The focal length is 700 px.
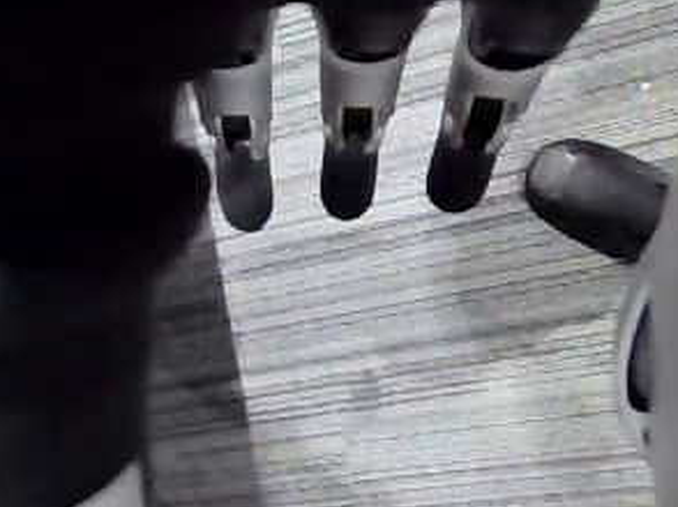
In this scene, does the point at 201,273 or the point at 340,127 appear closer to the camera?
the point at 340,127

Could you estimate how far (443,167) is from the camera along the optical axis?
0.184 m

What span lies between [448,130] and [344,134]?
27 mm

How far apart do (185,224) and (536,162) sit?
1.653 ft

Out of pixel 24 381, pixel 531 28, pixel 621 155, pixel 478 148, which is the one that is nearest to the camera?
pixel 24 381

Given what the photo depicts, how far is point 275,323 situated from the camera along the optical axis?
23.59 inches

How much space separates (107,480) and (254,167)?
0.090 metres

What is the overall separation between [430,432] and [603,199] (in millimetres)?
227

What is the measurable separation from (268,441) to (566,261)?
0.954ft

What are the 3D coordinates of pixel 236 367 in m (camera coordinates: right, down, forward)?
(-0.091, 0.101, 0.608)

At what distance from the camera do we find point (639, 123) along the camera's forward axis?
529mm

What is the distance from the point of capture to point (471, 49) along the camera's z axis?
126 mm

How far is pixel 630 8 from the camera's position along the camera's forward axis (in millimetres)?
531

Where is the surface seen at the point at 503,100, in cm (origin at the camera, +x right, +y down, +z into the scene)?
(3.3, -3.1, 14.5)

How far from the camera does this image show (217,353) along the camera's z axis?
0.611m

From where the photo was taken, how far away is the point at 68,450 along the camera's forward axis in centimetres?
6.9

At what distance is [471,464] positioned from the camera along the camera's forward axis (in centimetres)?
56.7

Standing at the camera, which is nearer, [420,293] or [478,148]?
[478,148]

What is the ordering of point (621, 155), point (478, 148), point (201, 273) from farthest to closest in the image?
point (201, 273)
point (621, 155)
point (478, 148)

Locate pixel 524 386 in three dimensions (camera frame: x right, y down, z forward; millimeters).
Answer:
(147, 106, 556)

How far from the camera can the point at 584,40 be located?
539mm

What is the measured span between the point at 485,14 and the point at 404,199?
47.5 cm

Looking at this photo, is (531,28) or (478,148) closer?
(531,28)
